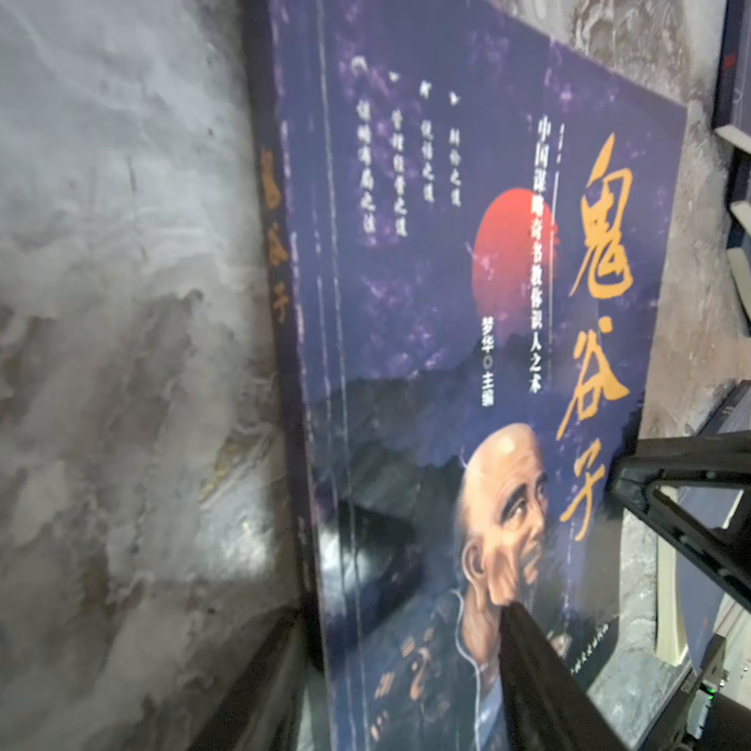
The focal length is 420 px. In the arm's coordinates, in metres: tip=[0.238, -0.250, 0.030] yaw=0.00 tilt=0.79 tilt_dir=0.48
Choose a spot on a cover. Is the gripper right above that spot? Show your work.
Cover: pixel (486, 636)
Where the gripper would land: (384, 605)
Offset right in the picture ≈ 0.037 m
Offset up in the picture ≈ -0.025 m
Picture right, in the arm's axes = (cos(yaw), sin(yaw)) = (cos(0.00), sin(0.00)) = (1.000, 0.000)
Picture up, in the arm's axes = (-sin(yaw), cos(yaw)) = (0.000, 1.000)
Move = offset right × picture right + offset up × picture up = 0.037 × (1.000, 0.000) + (-0.025) × (0.000, 1.000) = (0.037, -0.025) m
Goal = tip + move = (0.238, -0.250) + (0.037, -0.025) = (0.275, -0.275) m
Length of the move = √(0.037² + (-0.025)²) = 0.045 m
Lined up (within 0.02 m)? 0.045 ≥ 0.02, so no
